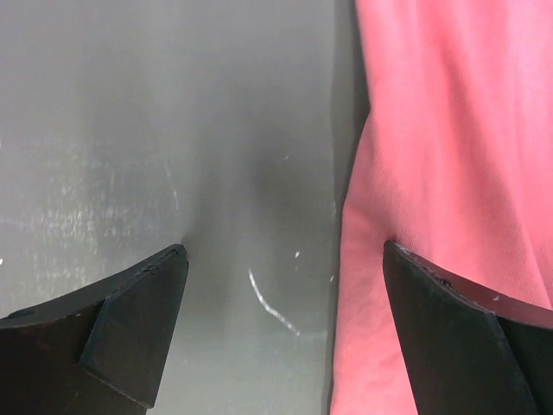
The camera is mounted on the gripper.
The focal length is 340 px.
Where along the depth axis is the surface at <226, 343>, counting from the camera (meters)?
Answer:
Somewhere near 0.159 m.
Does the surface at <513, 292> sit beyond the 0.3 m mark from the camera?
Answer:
no
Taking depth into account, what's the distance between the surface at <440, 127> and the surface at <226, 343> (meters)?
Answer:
Somewhere around 0.139 m.
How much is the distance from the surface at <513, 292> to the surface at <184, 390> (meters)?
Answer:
It's about 0.163 m.
